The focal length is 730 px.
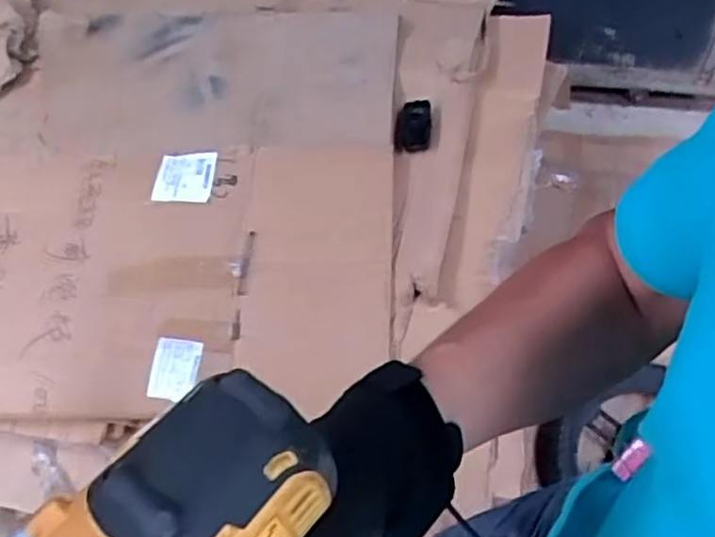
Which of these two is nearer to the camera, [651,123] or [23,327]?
[23,327]

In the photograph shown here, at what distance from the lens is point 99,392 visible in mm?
1153

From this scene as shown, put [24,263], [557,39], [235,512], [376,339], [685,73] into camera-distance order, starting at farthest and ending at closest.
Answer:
[685,73]
[557,39]
[24,263]
[376,339]
[235,512]

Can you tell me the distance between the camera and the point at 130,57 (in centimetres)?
146.4

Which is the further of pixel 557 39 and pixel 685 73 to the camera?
pixel 685 73

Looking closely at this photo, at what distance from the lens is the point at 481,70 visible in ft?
4.552

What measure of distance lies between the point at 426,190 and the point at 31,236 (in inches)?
26.60

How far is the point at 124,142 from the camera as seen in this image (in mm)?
1336

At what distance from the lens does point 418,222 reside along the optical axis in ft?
4.027

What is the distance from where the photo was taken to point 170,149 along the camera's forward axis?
1.327 metres

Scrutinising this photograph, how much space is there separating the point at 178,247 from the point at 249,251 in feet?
0.384

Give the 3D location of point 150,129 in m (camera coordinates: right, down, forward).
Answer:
(-0.379, -0.256, 1.342)

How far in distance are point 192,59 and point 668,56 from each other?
1159mm

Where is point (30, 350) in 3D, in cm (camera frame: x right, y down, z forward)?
(-50.6, 12.6, 116.8)

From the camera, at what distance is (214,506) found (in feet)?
0.711

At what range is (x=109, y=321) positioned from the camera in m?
1.184

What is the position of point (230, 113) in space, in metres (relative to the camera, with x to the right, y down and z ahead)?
(-0.239, -0.292, 1.367)

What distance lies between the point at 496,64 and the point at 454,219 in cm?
38.8

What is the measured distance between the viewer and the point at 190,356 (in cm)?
113.0

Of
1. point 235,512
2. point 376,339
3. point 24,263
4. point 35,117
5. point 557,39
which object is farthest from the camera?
point 557,39

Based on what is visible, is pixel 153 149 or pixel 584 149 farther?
pixel 584 149

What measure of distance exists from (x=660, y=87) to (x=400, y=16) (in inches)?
30.28

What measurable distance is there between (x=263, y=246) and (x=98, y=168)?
0.351 meters
